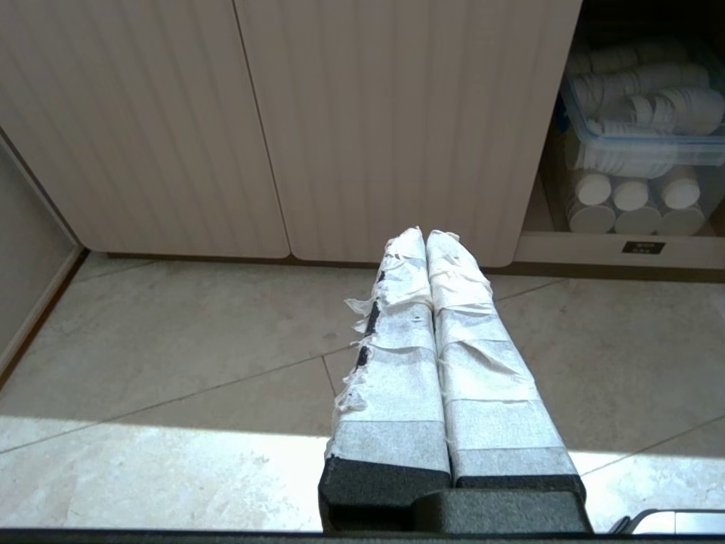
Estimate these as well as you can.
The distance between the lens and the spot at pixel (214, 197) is 0.856 m.
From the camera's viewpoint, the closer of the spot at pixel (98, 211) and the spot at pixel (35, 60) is the spot at pixel (35, 60).
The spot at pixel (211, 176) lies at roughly 0.821 m from the camera.
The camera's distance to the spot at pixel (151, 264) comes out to 1.037 m.
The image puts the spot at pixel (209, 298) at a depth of 0.972 m.
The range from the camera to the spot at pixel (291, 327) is 0.924 m.
